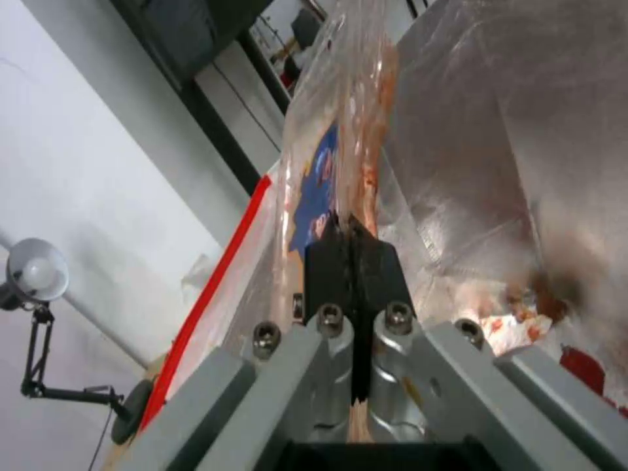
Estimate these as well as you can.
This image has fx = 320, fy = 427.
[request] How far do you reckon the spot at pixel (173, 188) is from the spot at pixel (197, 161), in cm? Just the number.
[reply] 11.9
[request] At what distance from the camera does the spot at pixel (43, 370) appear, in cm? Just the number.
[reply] 86.7
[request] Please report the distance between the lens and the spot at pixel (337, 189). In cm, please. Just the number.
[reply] 13.6
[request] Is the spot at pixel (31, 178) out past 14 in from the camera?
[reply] yes
